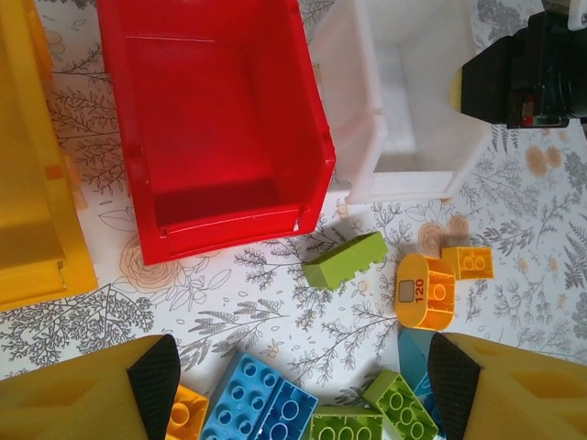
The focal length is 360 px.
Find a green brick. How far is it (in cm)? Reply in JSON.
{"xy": [346, 261], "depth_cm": 27.3}
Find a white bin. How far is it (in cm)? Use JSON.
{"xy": [404, 110], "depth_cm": 36.5}
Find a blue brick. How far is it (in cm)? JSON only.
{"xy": [258, 403], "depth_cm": 23.9}
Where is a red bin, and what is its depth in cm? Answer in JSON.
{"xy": [221, 120], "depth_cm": 27.8}
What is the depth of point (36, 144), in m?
0.160
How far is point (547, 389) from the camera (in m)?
0.069
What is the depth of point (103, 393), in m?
0.062
